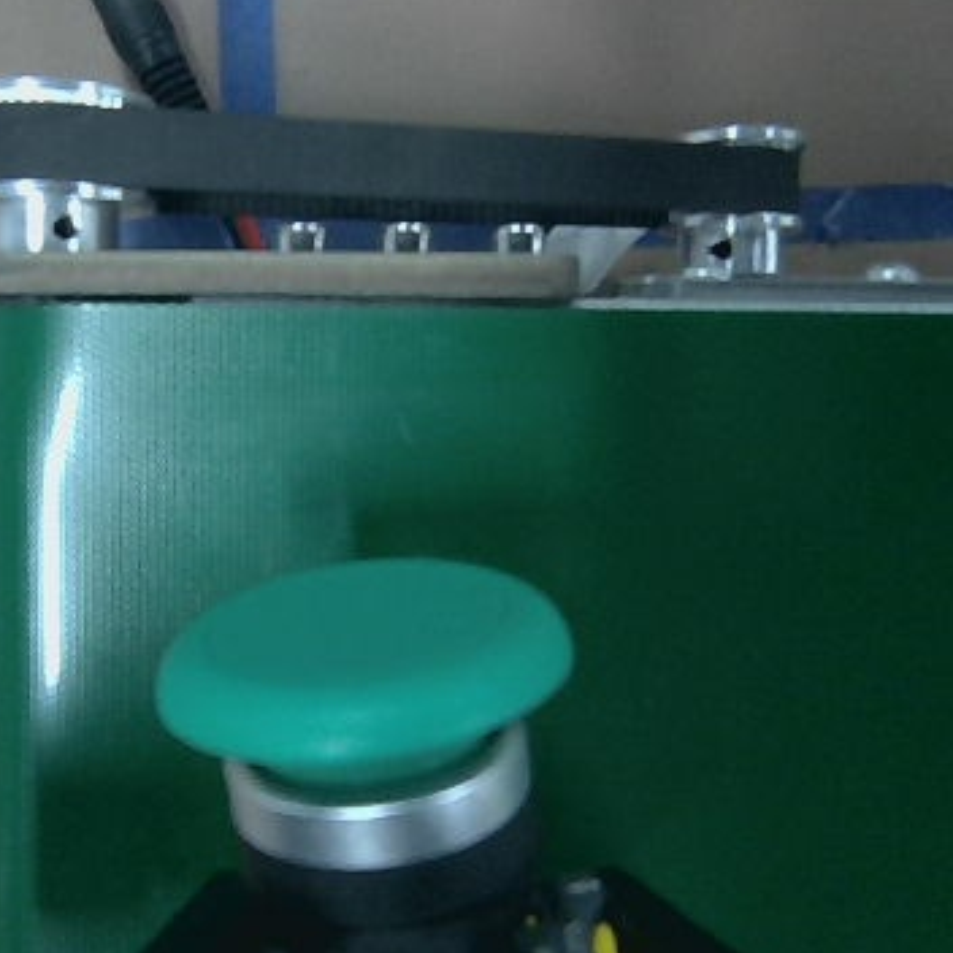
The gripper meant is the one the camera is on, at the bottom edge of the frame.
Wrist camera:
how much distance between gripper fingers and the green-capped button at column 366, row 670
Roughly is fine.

My estimate: 2in.

